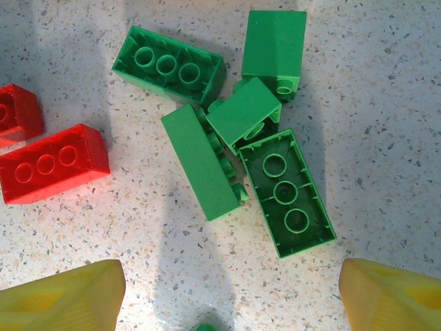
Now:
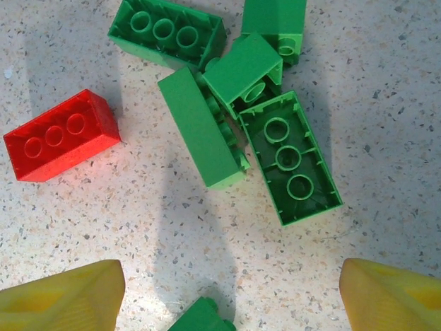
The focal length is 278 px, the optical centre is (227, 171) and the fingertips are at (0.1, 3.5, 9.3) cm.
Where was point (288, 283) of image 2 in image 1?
[285, 310]
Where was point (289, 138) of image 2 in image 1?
[286, 173]
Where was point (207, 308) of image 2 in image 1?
out of view
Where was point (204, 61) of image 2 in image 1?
[206, 98]
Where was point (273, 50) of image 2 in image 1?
[272, 95]
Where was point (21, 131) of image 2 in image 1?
[14, 155]
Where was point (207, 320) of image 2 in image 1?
out of view
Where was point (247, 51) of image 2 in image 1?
[248, 95]
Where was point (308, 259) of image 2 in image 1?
[303, 286]
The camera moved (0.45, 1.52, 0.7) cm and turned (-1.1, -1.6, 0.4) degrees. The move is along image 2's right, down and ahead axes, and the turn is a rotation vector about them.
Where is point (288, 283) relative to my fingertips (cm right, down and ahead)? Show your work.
In image 1: (285, 310)
Lens distortion: small
Without the rotation = (285, 310) rotated by (1.1, 1.6, -0.4) degrees = (294, 304)
Disparity in y = 304 − 283 = 21 px
Pixels from centre = 304 − 171 = 133 px
Depth = (focal length × move down − pixels from centre × move ahead) ÷ disparity = (278 × 1.52 − 133 × 0.7) ÷ 21 = (422.56 − 93.1) ÷ 21 = 329.46 ÷ 21 = 15.7 cm
Right of the camera = (x − centre x) × depth ÷ focal length = (288 − 227) × 15.7 ÷ 278 = 3.4 cm
Down from the camera = (y − centre y) × depth ÷ focal length = (283 − 171) × 15.7 ÷ 278 = 6.3 cm
Offset = (right, down, depth) − fingertips = (3.4, 6.3, 15.7) − (0.1, 3.5, 9.3) = (3.3, 2.8, 6.4) cm
Between the fingers? no
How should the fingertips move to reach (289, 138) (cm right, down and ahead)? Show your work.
In image 1: (286, 173)
Lens distortion: small
Without the rotation = (286, 173) rotated by (1.1, 1.6, -0.4) degrees = (294, 167)
Disparity in y = 167 − 138 = 29 px
Pixels from centre = 167 − 171 = -4 px
Depth = (focal length × move down − pixels from centre × move ahead) ÷ disparity = (278 × 1.52 − (-4) × 0.7) ÷ 29 = (422.56 − (-2.8)) ÷ 29 = 425.36 ÷ 29 = 14.7 cm
Right of the camera = (x − centre x) × depth ÷ focal length = (289 − 227) × 14.7 ÷ 278 = 3.3 cm
Down from the camera = (y − centre y) × depth ÷ focal length = (138 − 171) × 14.7 ÷ 278 = -1.7 cm
Offset = (right, down, depth) − fingertips = (3.3, -1.7, 14.7) − (0.1, 3.5, 9.3) = (3.2, -5.2, 5.4) cm
Between the fingers? no
